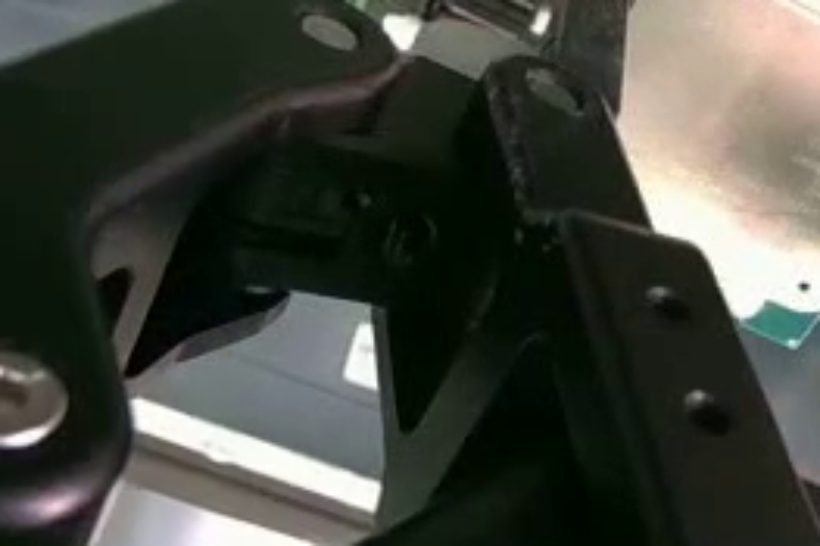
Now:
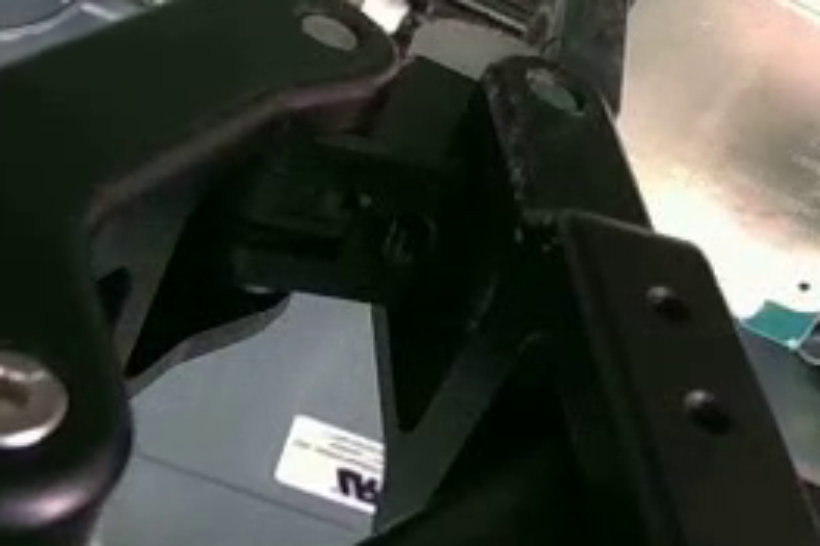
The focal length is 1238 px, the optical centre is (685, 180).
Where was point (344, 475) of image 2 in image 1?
hidden
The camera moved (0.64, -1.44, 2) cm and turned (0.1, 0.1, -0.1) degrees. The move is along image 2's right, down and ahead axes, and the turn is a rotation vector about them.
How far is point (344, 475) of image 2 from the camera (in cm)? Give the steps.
In image 1: hidden, so can't triangulate
Estimated depth ≈ 22.2 cm
